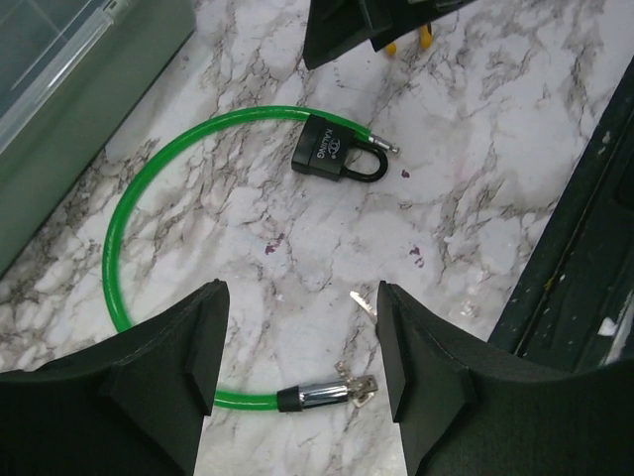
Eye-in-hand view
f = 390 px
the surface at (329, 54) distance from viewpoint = 263 mm
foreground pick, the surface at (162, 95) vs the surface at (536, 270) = the surface at (536, 270)
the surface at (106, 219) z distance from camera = 380 mm
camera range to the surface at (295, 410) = 310 mm
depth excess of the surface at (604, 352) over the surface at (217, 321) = 202 mm
